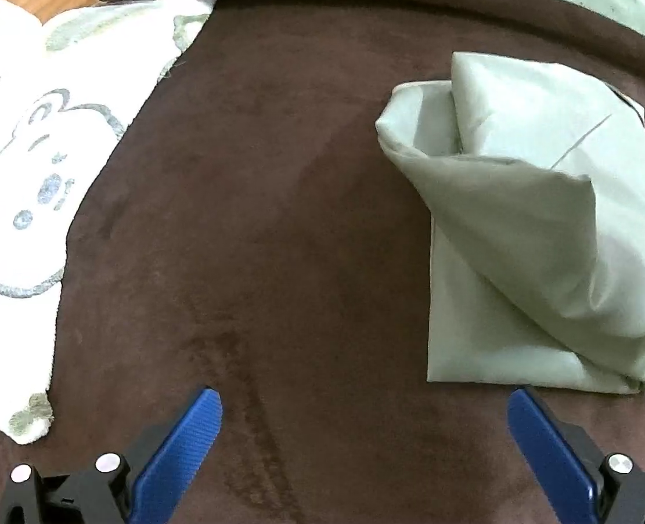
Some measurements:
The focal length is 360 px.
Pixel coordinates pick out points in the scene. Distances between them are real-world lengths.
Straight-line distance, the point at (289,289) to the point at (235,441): 11.0 centimetres.
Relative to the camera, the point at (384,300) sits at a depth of 23.3 centimetres.
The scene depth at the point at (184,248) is 26.4 centimetres.
